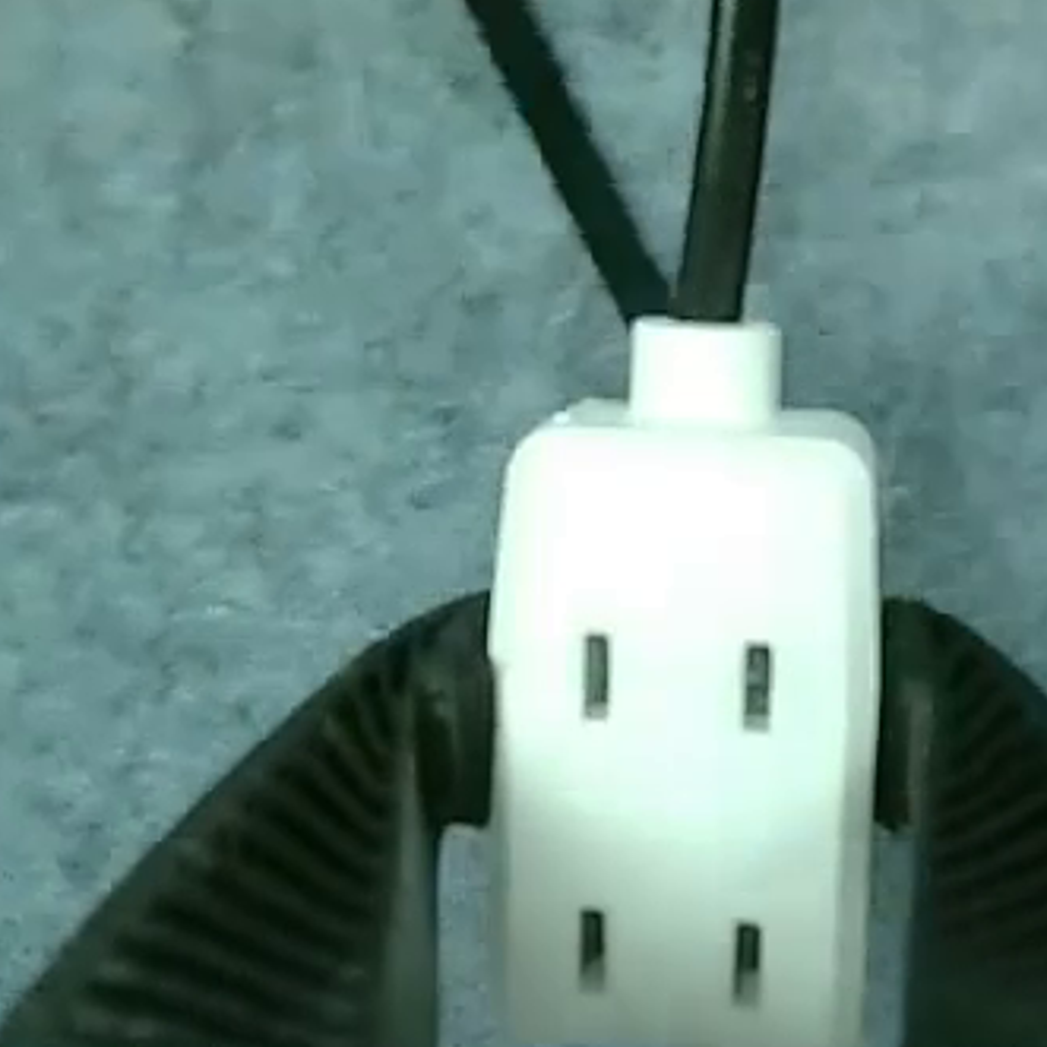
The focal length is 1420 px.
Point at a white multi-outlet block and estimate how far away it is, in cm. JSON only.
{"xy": [684, 583], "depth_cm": 10.5}
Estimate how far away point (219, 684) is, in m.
0.164
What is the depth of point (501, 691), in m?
0.110
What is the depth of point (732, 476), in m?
0.105
